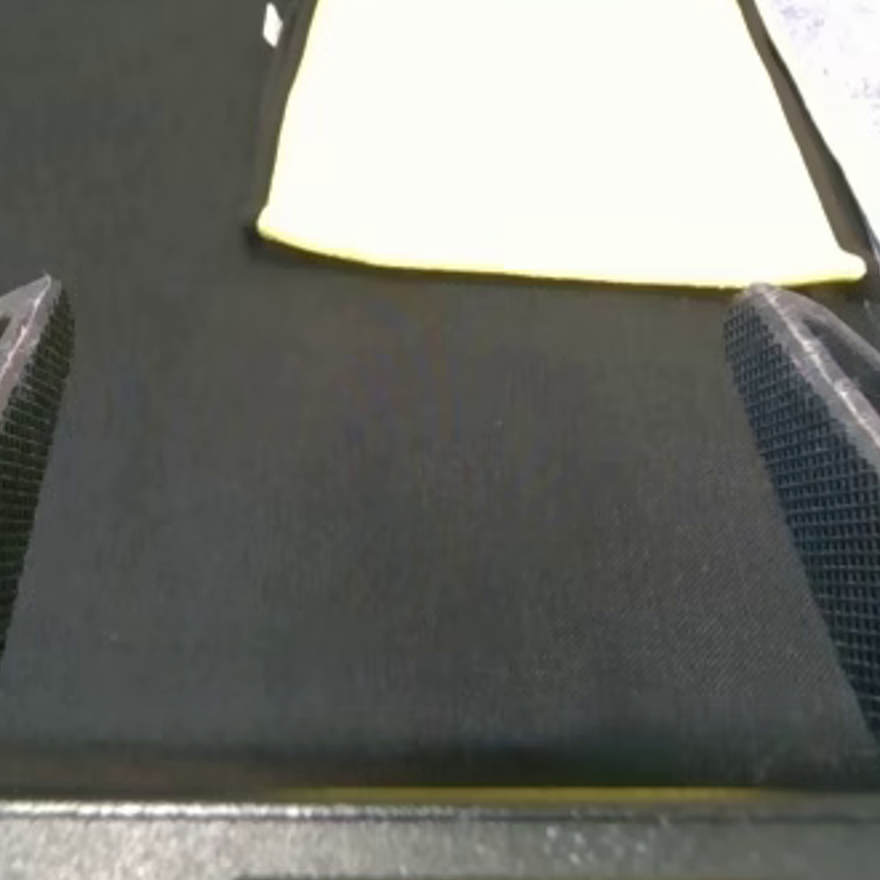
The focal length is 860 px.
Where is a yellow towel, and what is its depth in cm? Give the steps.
Pixel: (548, 113)
Edges: (285, 114), (791, 134)
Size in pixels = sqrt((791 - 285)**2 + (134 - 114)**2) = 506 px
Physical size ~ 29.6 cm
Depth = focal length * physical size / size in pixels = 860 * 29.6 / 506 = 50.3 cm
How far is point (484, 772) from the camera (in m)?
0.284
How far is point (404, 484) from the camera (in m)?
0.353
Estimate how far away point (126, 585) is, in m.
0.321
